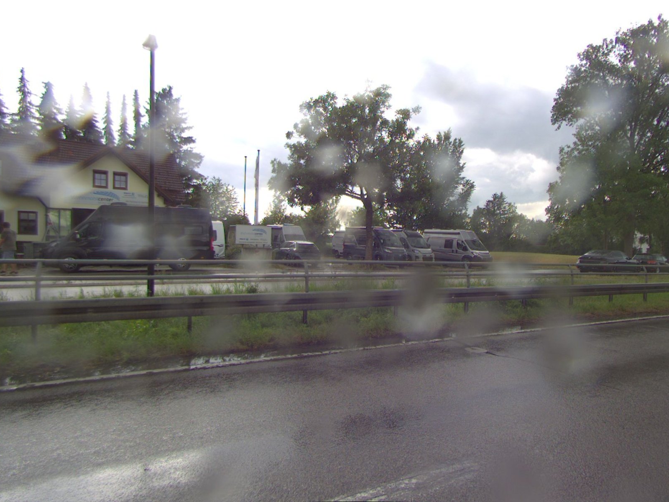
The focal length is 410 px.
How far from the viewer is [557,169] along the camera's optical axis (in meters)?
43.9

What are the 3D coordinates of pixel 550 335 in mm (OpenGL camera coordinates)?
(5474, -2054, -10056)

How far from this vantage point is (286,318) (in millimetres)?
7854

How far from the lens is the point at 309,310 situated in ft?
28.8

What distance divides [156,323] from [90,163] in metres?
25.7

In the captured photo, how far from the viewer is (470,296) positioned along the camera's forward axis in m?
9.01

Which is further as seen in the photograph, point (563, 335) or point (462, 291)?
point (563, 335)

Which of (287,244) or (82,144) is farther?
(82,144)

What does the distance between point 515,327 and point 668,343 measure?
2.47m

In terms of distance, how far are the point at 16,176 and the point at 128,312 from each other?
26.9m

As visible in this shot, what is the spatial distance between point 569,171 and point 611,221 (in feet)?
18.7

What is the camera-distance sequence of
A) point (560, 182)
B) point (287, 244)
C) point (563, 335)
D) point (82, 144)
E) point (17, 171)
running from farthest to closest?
point (560, 182), point (82, 144), point (17, 171), point (287, 244), point (563, 335)

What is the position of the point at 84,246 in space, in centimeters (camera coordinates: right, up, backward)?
(-981, 18, -1690)

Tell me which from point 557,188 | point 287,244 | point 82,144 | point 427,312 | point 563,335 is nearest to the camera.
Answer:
point 427,312

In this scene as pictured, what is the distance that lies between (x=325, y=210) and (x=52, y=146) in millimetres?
34823

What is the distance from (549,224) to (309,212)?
34257 mm

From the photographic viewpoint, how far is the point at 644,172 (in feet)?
121

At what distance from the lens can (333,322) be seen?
25.6 ft

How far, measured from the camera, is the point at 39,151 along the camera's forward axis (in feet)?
96.3

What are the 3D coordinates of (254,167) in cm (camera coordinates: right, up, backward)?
(-459, 467, -2431)

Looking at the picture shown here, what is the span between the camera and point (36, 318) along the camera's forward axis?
5622 millimetres

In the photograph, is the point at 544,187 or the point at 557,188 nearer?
the point at 557,188

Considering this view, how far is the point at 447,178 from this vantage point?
134ft
